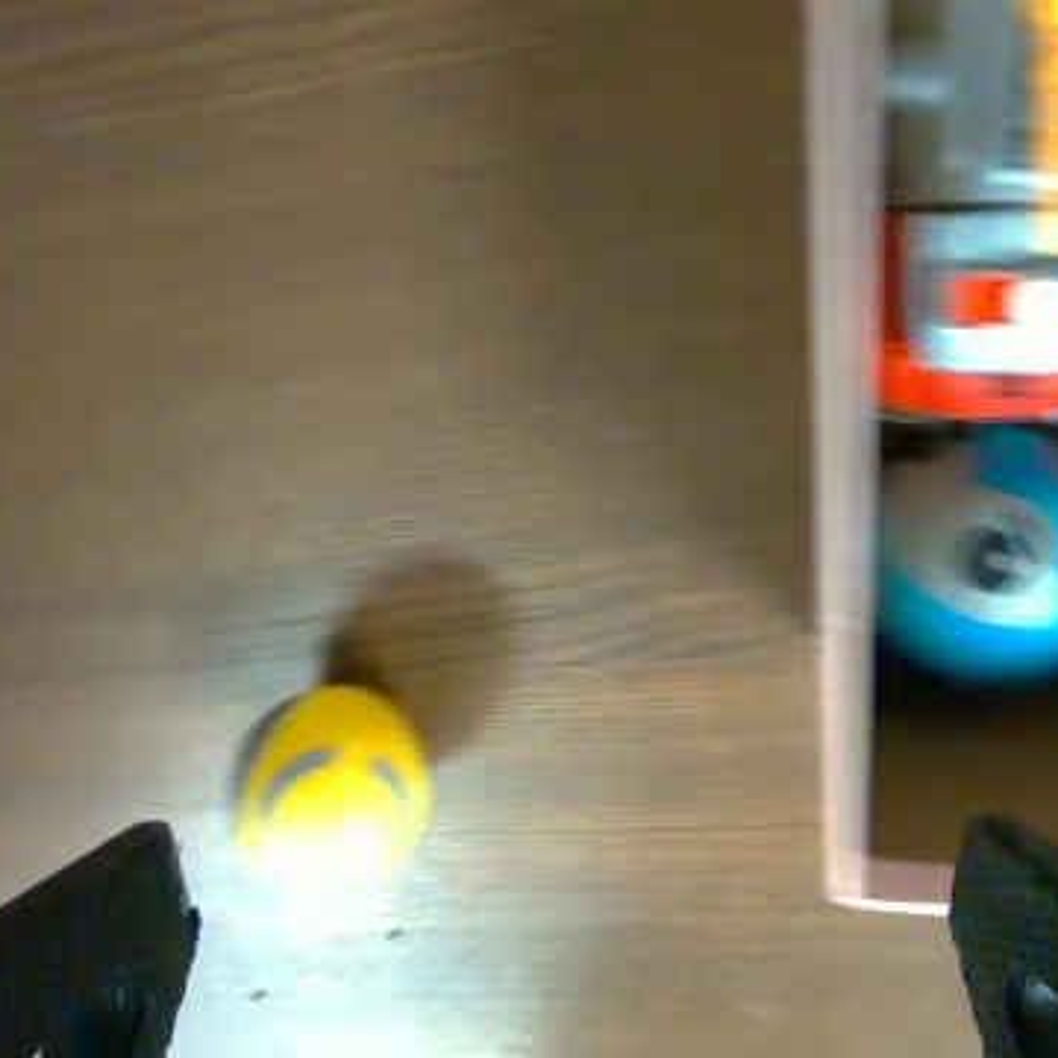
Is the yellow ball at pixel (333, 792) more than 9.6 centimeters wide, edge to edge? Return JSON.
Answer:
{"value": false}
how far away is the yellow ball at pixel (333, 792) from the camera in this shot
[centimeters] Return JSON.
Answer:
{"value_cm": 27}
